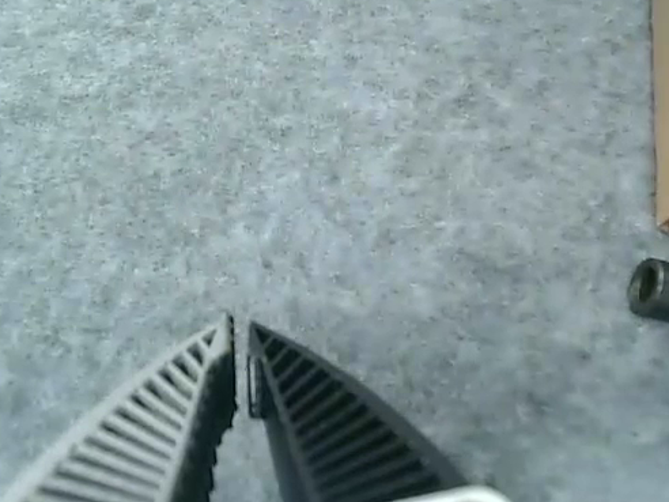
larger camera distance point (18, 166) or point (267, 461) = point (18, 166)
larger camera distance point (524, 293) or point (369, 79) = point (369, 79)
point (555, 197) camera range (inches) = 8.3
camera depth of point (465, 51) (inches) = 9.4
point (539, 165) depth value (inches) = 8.5
